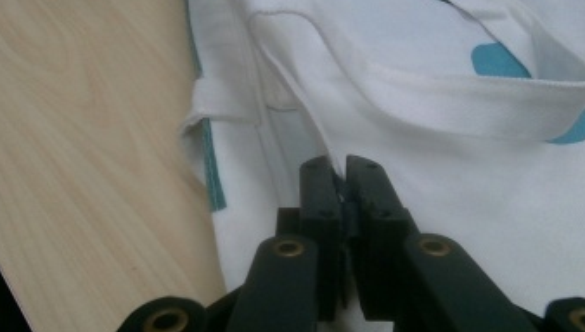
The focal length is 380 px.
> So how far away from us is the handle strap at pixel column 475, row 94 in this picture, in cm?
It's roughly 17 centimeters from the lens.
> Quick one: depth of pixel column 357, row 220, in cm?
Its depth is about 9 centimeters.
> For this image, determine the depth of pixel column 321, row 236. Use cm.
Pixel column 321, row 236 sits about 8 centimeters away.
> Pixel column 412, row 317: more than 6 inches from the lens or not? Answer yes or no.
no
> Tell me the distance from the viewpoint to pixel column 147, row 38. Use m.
Around 0.22 meters.
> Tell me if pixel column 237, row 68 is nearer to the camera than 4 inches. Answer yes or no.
no
